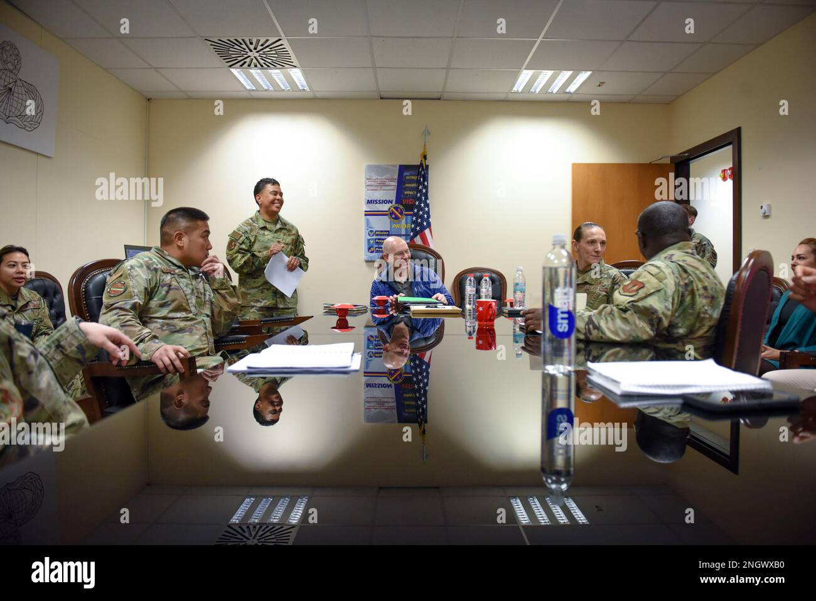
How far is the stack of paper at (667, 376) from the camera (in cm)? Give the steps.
Endpoints: (592, 380), (753, 375)
Physical size ~ 27.8 cm
Size in pixels = sqrt((753 - 592)**2 + (380 - 375)**2) = 161 px
Focal length ~ 470 px
Depth = focal length * physical size / size in pixels = 470 * 27.8 / 161 = 81.2 cm
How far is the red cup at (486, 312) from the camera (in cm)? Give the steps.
Endpoints: (486, 299), (486, 324)
Physical size ~ 11.2 cm
Size in pixels = 324 - 299 = 25 px
Depth = focal length * physical size / size in pixels = 470 * 11.2 / 25 = 210.6 cm
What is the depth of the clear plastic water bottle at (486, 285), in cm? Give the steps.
Endpoints: (486, 274), (486, 299)
Physical size ~ 19.5 cm
Size in pixels = 299 - 274 = 25 px
Depth = focal length * physical size / size in pixels = 470 * 19.5 / 25 = 366.6 cm
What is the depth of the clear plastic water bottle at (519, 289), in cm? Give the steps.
Endpoints: (520, 266), (518, 308)
Physical size ~ 28.0 cm
Size in pixels = sqrt((520 - 518)**2 + (308 - 266)**2) = 42 px
Depth = focal length * physical size / size in pixels = 470 * 28.0 / 42 = 313.3 cm
